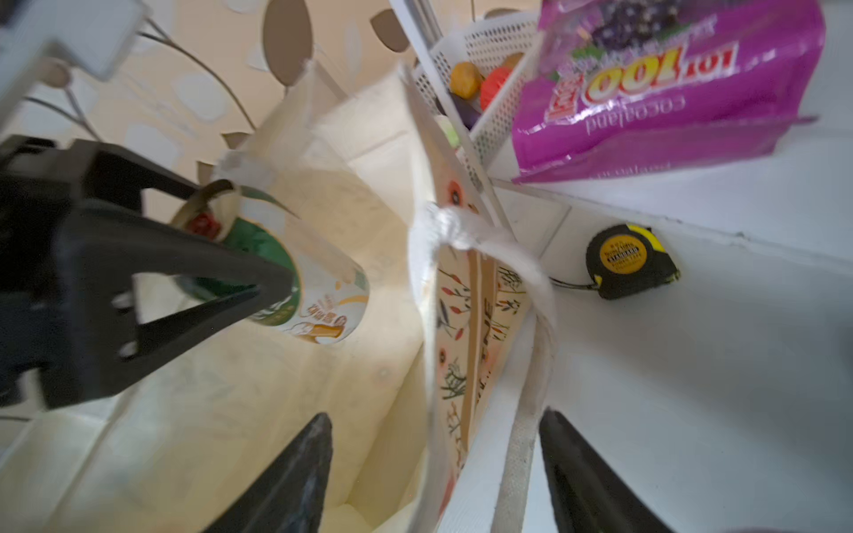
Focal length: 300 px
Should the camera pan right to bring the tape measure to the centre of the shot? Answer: yes
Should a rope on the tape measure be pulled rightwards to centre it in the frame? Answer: no
